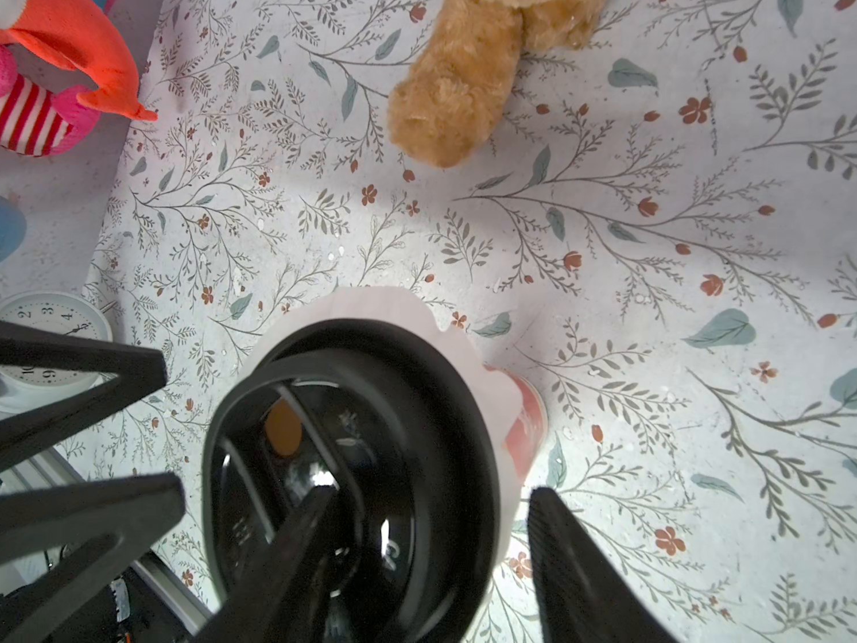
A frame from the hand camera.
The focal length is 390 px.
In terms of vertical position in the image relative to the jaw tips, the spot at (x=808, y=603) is further down.
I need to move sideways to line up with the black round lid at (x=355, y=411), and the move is 2.1 centimetres to the left.
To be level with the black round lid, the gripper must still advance 1.5 centimetres.
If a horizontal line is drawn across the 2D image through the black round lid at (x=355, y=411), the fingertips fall below it.
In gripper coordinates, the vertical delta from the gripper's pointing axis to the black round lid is 1.6 centimetres up.
